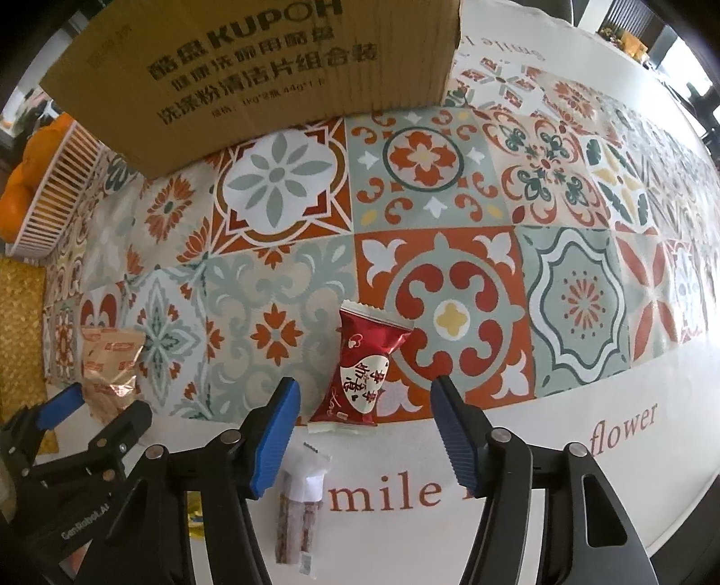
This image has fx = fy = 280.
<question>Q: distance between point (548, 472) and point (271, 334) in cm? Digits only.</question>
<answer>13.9</answer>
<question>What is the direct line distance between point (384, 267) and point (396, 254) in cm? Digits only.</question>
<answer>0.9</answer>
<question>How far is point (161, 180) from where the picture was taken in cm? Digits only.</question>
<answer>16.4</answer>
